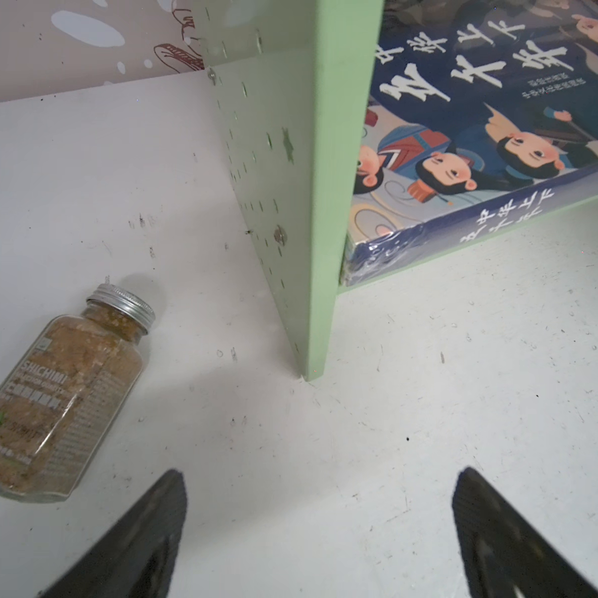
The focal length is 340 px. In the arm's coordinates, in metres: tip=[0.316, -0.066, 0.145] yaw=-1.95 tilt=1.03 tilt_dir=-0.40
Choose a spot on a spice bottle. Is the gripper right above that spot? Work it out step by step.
Spice bottle: at (23, 451)
Where the gripper would land: (307, 504)
Error right in the image ≈ -0.146 m
Error up in the image ≈ 0.021 m
Image right, in the arm's axes = (cos(yaw), sin(yaw)) = (cos(-1.95), sin(-1.95)) = (-0.370, -0.929)
Image up, in the arm's axes = (-sin(yaw), cos(yaw)) = (0.929, -0.370)
Move = error right × image right + error up × image up = -0.146 × (-0.370, -0.929) + 0.021 × (0.929, -0.370) = (0.074, 0.128) m
Goal = tip + move = (0.316, -0.066) + (0.074, 0.128) = (0.390, 0.062) m
Length of the move = √(0.074² + 0.128²) = 0.148 m
Lined up (within 0.02 m)? 0.148 ≥ 0.02, so no
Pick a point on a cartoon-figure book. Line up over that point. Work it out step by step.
Cartoon-figure book: at (534, 102)
Where the gripper would land: (307, 504)
Error right in the image ≈ 0.104 m
Error up in the image ≈ 0.148 m
Image right, in the arm's axes = (cos(yaw), sin(yaw)) = (cos(-1.95), sin(-1.95)) = (-0.370, -0.929)
Image up, in the arm's axes = (-sin(yaw), cos(yaw)) = (0.929, -0.370)
Move = error right × image right + error up × image up = 0.104 × (-0.370, -0.929) + 0.148 × (0.929, -0.370) = (0.099, -0.151) m
Goal = tip + move = (0.316, -0.066) + (0.099, -0.151) = (0.415, -0.217) m
Length of the move = √(0.099² + (-0.151)²) = 0.181 m
Lined up before the move (within 0.02 m)? 0.181 ≥ 0.02, so no
